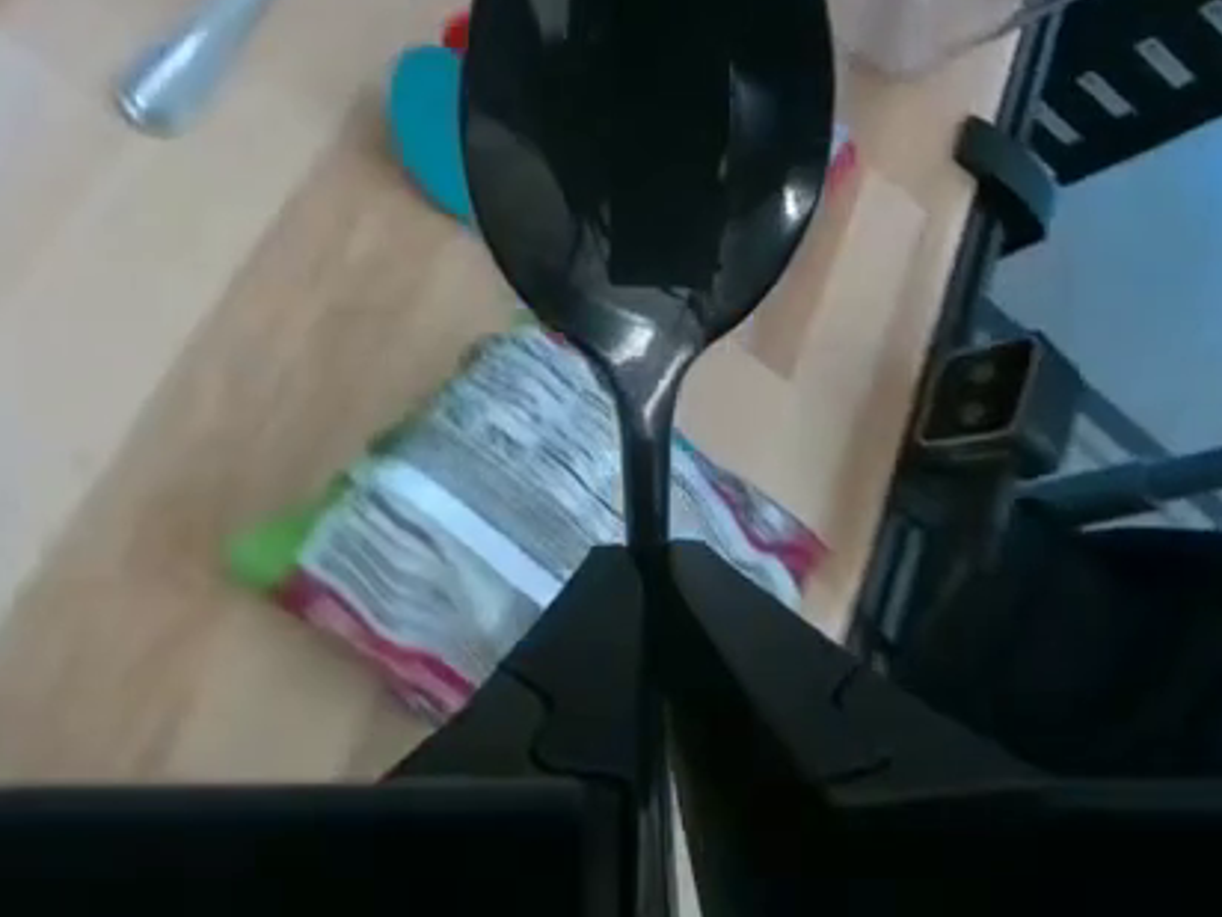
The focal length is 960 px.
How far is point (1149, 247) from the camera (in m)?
2.005
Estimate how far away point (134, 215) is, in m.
0.258
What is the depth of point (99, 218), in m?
0.254
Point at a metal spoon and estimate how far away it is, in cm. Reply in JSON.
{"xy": [164, 90], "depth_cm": 26.7}
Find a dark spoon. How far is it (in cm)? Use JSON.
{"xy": [654, 45], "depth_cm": 10.0}
